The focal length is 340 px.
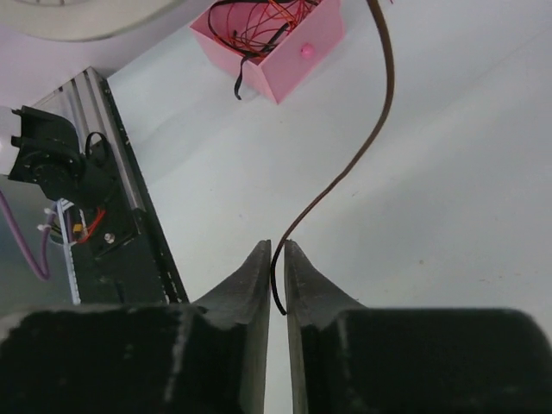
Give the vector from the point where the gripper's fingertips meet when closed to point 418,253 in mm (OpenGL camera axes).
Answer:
(148, -36, -200)

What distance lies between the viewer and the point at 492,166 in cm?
36.3

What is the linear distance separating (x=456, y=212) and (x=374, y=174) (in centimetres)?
9.8

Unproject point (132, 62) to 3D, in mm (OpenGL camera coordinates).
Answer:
(-277, 266, -635)

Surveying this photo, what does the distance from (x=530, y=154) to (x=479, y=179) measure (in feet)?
0.192

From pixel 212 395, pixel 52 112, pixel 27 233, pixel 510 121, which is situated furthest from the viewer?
pixel 52 112

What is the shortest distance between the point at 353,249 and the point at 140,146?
37.5 centimetres

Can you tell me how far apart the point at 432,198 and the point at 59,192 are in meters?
0.450

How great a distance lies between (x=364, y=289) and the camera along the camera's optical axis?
0.352 m

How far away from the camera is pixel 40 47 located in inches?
24.21

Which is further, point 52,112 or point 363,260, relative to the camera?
point 52,112

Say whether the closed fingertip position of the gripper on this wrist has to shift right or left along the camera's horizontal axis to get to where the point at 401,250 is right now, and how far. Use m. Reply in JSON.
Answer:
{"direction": "right", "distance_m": 0.132}

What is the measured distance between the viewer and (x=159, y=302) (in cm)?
40.6

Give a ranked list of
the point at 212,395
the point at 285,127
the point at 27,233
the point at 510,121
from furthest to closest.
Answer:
the point at 27,233 → the point at 285,127 → the point at 510,121 → the point at 212,395

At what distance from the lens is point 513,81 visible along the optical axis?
0.395 metres

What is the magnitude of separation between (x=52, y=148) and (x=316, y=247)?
1.062 ft

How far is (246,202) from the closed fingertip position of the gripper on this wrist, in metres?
0.292

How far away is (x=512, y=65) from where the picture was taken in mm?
404

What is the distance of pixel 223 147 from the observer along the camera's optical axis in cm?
48.5

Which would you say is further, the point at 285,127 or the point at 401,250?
the point at 285,127

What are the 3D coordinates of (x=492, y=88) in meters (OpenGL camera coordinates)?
(0.256, 0.137, -0.400)

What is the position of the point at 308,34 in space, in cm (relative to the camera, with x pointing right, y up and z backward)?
(4.0, 22.4, -44.9)

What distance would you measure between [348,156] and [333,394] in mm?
392

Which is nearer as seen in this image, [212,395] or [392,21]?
[212,395]

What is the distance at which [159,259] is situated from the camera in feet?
1.454

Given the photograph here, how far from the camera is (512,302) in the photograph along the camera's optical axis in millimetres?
308

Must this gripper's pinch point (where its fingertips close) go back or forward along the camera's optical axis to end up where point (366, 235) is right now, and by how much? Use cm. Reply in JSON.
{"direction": "forward", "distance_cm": 22.4}
